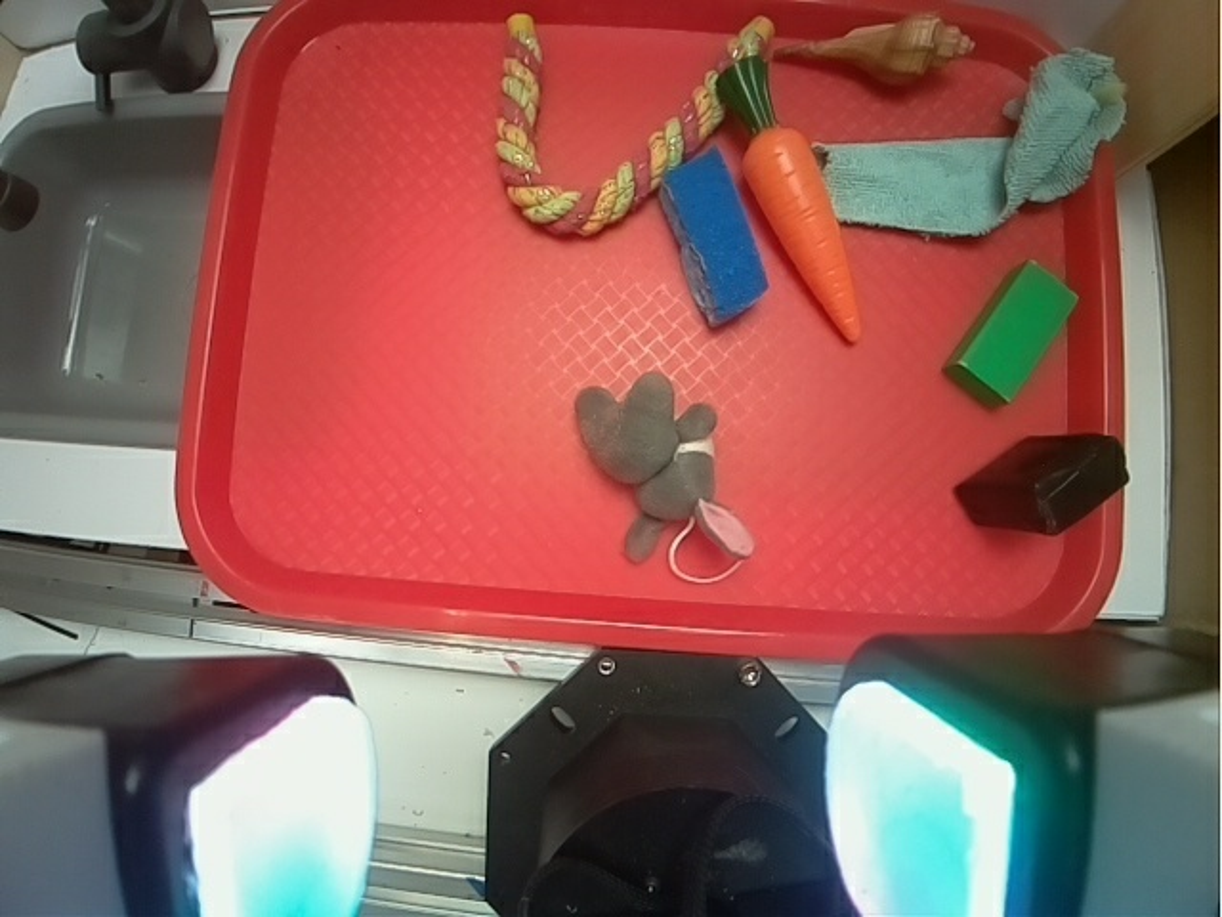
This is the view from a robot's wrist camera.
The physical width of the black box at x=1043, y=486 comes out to 5.9 cm.
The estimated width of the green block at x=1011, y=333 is 3.2 cm.
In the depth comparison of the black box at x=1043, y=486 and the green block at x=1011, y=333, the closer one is the black box.
